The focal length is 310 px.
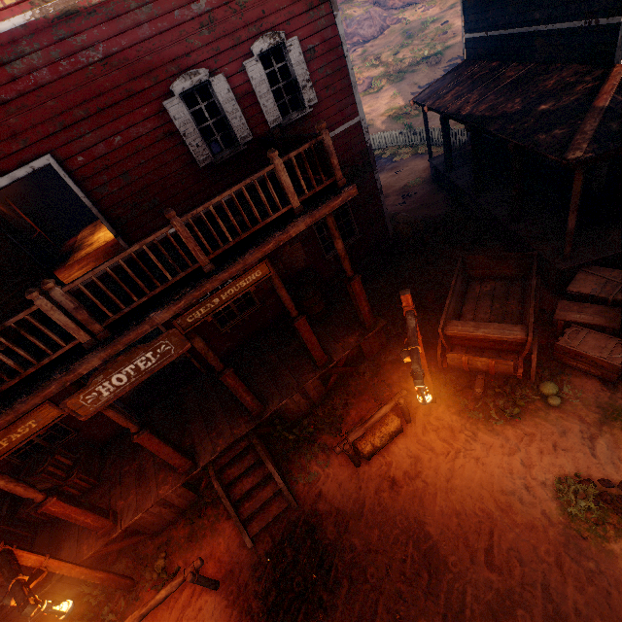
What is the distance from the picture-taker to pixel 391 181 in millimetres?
17359

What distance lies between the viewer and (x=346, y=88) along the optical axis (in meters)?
8.27

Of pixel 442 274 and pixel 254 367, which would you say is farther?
pixel 442 274

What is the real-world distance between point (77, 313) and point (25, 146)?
3848mm

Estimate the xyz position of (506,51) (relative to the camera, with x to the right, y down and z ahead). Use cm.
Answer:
(627, -832, 995)

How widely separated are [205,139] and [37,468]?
870cm

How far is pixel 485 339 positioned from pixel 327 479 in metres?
4.55

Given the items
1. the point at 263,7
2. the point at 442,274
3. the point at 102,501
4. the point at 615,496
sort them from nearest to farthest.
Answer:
the point at 615,496 < the point at 263,7 < the point at 102,501 < the point at 442,274

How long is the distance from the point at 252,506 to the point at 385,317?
6.01m

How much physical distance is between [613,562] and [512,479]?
1473 millimetres

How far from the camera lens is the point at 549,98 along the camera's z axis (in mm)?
7262

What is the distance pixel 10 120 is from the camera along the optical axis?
556 centimetres

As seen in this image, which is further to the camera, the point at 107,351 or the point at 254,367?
the point at 254,367

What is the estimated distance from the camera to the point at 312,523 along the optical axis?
20.9 feet

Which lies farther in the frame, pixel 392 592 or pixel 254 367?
pixel 254 367

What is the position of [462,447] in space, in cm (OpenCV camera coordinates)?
(308, 278, 633)

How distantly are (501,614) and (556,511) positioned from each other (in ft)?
5.88

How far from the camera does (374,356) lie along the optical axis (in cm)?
885

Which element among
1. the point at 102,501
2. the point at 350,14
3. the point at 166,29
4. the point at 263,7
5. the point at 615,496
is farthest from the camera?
the point at 350,14

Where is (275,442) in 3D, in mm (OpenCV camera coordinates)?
(-915, 3397, 8023)

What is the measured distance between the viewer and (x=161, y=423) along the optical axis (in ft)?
28.5

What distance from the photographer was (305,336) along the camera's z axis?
24.2 feet

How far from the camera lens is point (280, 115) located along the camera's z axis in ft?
25.1
